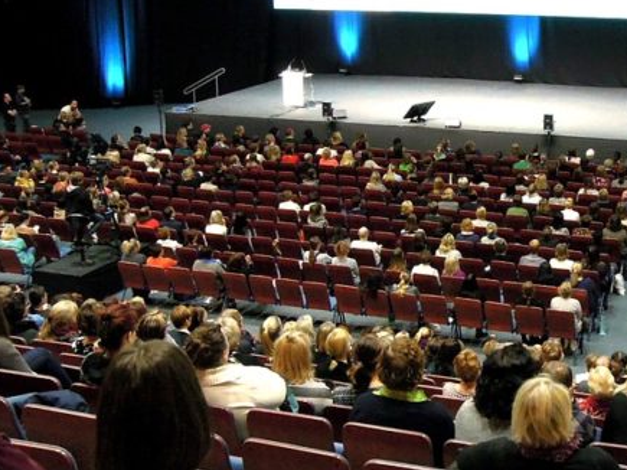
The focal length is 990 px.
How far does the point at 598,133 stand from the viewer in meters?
17.1

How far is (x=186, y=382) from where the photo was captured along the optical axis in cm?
234

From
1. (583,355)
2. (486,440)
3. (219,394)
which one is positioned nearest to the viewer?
(486,440)

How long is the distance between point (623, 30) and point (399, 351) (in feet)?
61.7

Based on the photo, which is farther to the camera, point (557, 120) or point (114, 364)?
point (557, 120)

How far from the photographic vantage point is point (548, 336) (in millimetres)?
9799

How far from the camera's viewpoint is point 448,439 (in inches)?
184

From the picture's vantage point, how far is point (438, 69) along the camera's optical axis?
23.9 m

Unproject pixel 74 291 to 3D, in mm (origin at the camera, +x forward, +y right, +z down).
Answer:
(11130, -2538, 608)

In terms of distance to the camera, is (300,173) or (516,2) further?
(516,2)

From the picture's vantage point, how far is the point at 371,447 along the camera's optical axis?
177 inches

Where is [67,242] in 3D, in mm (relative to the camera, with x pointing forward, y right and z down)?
(13320, -3130, 96)

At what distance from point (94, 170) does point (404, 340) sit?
40.9 feet

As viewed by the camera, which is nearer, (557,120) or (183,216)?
(183,216)

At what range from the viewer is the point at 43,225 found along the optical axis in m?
13.0

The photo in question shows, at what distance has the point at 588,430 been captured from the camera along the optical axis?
482 centimetres

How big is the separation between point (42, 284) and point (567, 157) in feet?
27.0

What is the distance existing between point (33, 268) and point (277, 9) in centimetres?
1377

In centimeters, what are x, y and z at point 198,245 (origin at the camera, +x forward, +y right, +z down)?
(1229, -137, 13)

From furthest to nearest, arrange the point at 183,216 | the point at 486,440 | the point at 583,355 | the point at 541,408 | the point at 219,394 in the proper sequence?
the point at 183,216 → the point at 583,355 → the point at 219,394 → the point at 486,440 → the point at 541,408

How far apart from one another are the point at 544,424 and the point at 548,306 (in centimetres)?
660

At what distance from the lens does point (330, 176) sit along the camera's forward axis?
15.1 meters

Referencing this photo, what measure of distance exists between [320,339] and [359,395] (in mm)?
2093
